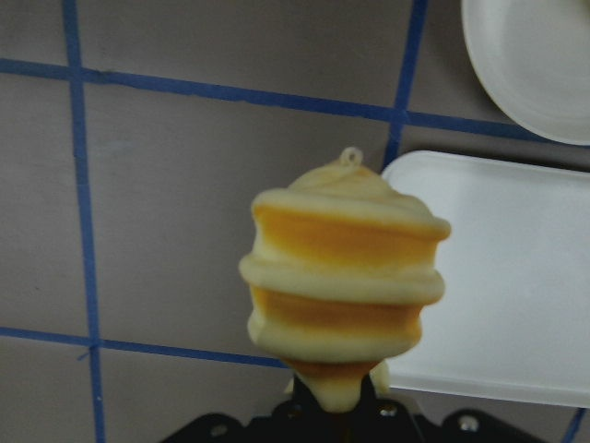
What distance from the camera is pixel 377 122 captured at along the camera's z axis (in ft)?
1.049

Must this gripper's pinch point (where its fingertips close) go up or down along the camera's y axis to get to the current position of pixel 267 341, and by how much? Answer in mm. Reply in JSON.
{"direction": "up", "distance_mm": 28}

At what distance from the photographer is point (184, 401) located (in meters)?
0.428

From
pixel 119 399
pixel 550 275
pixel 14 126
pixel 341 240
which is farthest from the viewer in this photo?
pixel 119 399

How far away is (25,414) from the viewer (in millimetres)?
439

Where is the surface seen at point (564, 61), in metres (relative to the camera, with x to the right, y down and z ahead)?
(0.185, -0.110, 0.297)

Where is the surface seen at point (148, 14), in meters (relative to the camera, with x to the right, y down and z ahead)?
(-0.105, -0.141, 0.294)

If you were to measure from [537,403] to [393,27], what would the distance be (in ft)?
1.242

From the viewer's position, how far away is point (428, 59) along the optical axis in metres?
0.303

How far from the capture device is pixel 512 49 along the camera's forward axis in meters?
0.295

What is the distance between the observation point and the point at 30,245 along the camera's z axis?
0.363m

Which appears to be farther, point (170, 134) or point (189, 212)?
point (189, 212)

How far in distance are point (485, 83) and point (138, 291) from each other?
1.059 ft

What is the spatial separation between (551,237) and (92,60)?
0.383m

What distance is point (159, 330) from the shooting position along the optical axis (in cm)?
39.5

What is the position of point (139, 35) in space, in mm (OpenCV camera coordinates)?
(-113, -129, 299)

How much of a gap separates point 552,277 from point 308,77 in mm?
266

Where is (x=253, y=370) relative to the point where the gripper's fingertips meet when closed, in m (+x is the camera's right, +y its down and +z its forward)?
(-0.056, 0.086, 0.251)

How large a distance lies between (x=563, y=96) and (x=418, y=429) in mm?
293

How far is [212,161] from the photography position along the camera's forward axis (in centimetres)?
33.3

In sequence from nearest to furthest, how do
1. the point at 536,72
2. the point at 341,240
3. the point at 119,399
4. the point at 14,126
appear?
the point at 341,240, the point at 536,72, the point at 14,126, the point at 119,399

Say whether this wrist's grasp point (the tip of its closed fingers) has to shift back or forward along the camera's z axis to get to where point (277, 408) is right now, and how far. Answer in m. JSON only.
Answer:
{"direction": "back", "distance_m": 0.046}

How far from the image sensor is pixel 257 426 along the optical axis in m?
0.108

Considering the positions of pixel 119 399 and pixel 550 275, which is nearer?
pixel 550 275

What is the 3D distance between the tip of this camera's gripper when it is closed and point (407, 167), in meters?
0.210

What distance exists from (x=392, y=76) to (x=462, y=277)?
0.180 m

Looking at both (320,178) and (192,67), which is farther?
(192,67)
